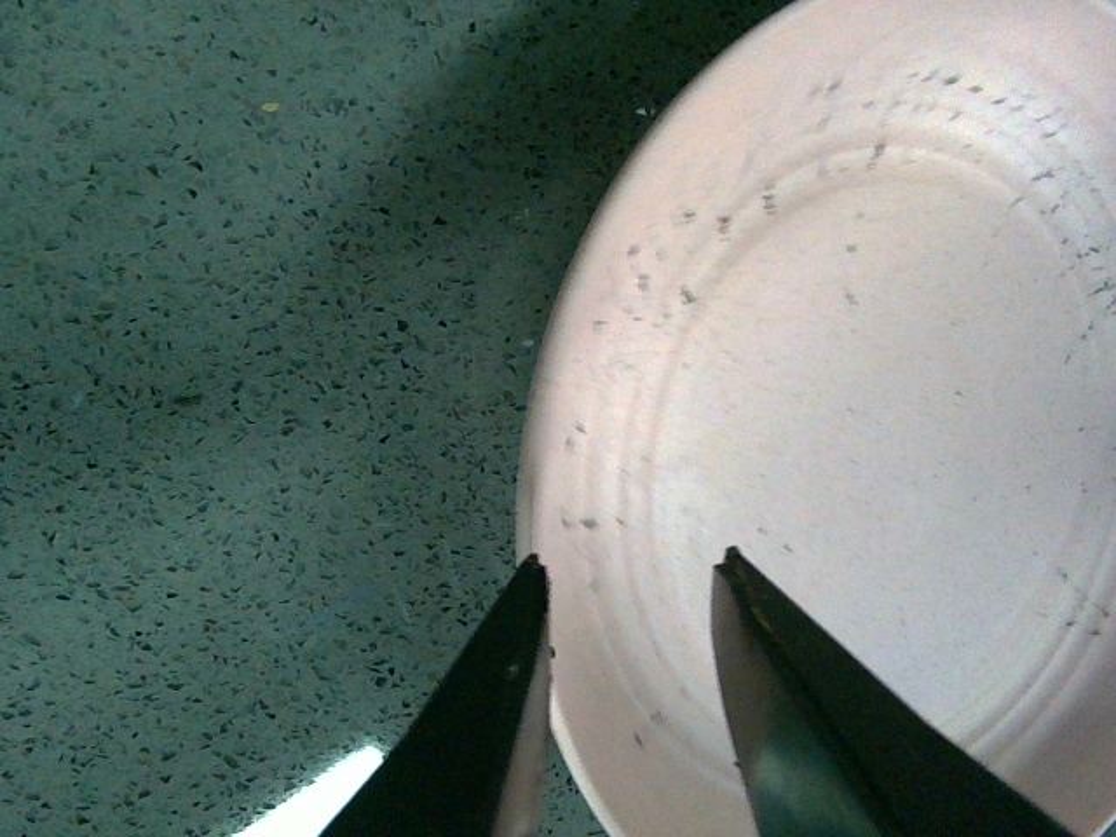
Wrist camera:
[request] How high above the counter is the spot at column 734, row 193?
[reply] 1.9 centimetres
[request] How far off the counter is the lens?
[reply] 16.7 centimetres
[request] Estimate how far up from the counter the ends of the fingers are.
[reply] 7.3 centimetres
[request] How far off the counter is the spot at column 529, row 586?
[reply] 8.2 centimetres
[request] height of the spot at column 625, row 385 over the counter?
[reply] 1.8 centimetres
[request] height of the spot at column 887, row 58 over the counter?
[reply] 2.5 centimetres
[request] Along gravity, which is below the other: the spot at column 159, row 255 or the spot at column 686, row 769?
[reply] The spot at column 159, row 255
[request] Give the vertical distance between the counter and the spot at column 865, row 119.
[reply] 1.9 centimetres
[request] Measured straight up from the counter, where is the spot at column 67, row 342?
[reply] 0.0 centimetres
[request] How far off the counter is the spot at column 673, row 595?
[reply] 1.8 centimetres
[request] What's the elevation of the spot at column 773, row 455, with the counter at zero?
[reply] 1.5 centimetres
